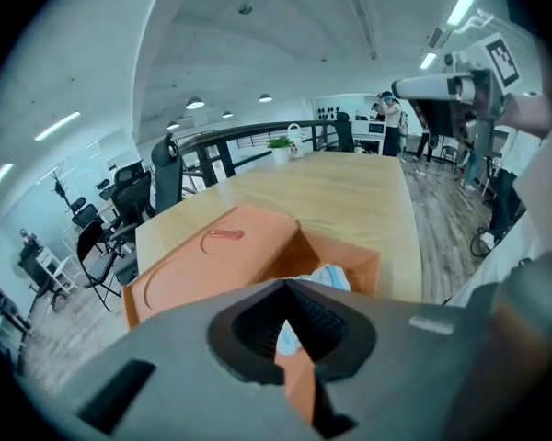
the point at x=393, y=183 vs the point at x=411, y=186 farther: The point at x=411, y=186.
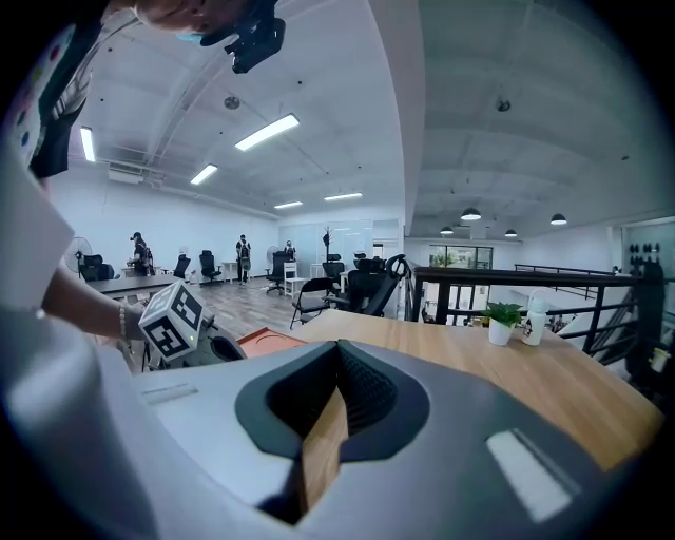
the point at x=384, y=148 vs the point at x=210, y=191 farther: The point at x=210, y=191.
